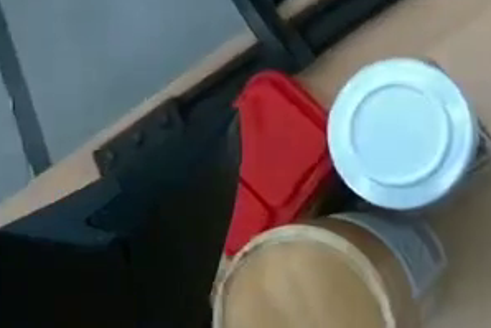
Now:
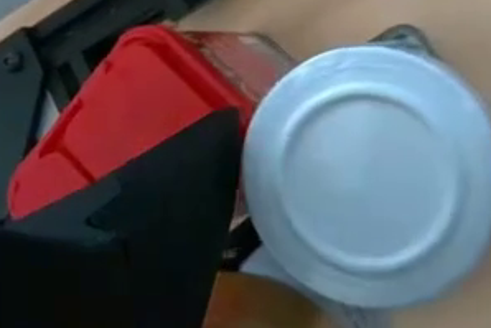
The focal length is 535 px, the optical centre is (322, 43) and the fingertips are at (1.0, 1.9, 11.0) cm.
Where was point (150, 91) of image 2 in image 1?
[272, 111]
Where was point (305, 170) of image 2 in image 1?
[361, 134]
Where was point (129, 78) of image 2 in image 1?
[260, 104]
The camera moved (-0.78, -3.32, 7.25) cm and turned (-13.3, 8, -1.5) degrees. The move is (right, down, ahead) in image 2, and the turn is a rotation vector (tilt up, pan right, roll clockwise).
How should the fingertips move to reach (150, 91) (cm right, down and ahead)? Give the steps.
Match in image 1: (272, 111)
Lens distortion: small
Without the rotation = (272, 111) rotated by (13.3, -8, 1.5) degrees = (195, -16)
Disparity in y = -16 - 91 = -107 px
Pixels from centre = -16 - 43 = -59 px
Depth = (focal length × move down - pixels from centre × move ahead) / disparity = (535 × (-3.32) - (-59) × 7.25) / (-107) = (-1776.2 - (-427.75)) / (-107) = -1348.45 / (-107) = 12.6 cm
Right of the camera = (x - centre x) × depth / focal length = (150 - 322) × 12.6 / 535 = -4.1 cm
Down from the camera = (y - centre y) × depth / focal length = (91 - 43) × 12.6 / 535 = 1.1 cm
From the fingertips = (right, down, depth) - fingertips = (-4.1, 1.1, 12.6) - (1.0, 1.9, 11.0) = (-5.1, -0.8, 1.6) cm
Between the fingers? no
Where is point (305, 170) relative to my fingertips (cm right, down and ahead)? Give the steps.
Match in image 1: (361, 134)
Lens distortion: small
Without the rotation = (361, 134) rotated by (13.3, -8, 1.5) degrees = (285, 9)
Disparity in y = 9 - 170 = -161 px
Pixels from centre = 9 - 43 = -34 px
Depth = (focal length × move down - pixels from centre × move ahead) / disparity = (535 × (-3.32) - (-34) × 7.25) / (-161) = (-1776.2 - (-246.5)) / (-161) = -1529.7 / (-161) = 9.5 cm
Right of the camera = (x - centre x) × depth / focal length = (305 - 322) × 9.5 / 535 = -0.3 cm
Down from the camera = (y - centre y) × depth / focal length = (170 - 43) × 9.5 / 535 = 2.3 cm
From the fingertips = (right, down, depth) - fingertips = (-0.3, 2.3, 9.5) - (1.0, 1.9, 11.0) = (-1.3, 0.4, -1.5) cm
Between the fingers? yes
